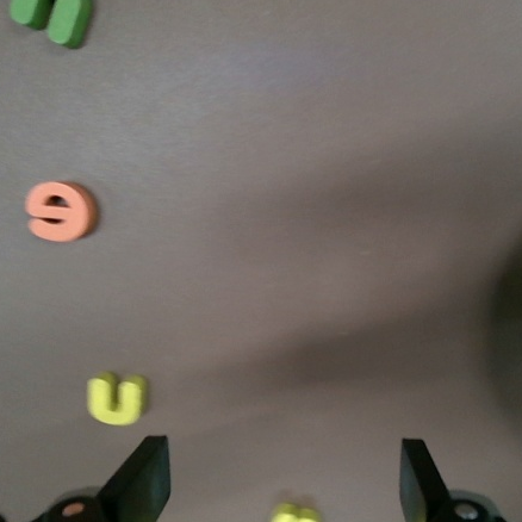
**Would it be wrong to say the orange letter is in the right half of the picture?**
yes

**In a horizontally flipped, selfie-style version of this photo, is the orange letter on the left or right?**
right

